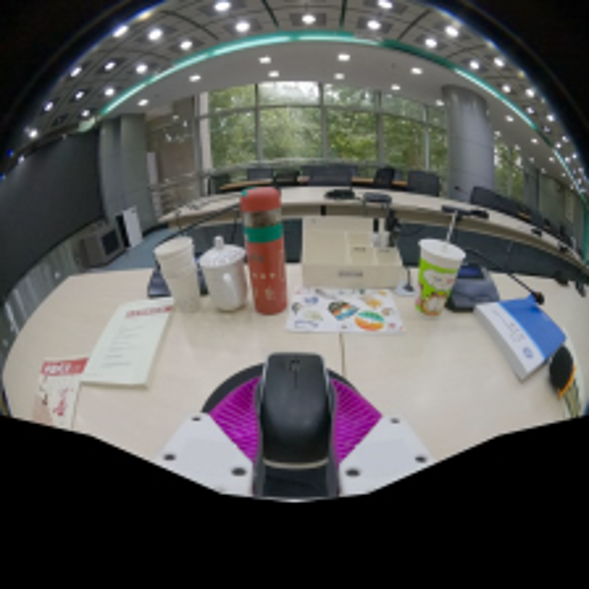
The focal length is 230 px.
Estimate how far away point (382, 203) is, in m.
1.349
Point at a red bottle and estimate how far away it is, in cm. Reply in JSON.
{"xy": [261, 206], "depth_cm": 32.9}
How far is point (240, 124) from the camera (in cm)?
401.2
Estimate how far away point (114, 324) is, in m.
0.395
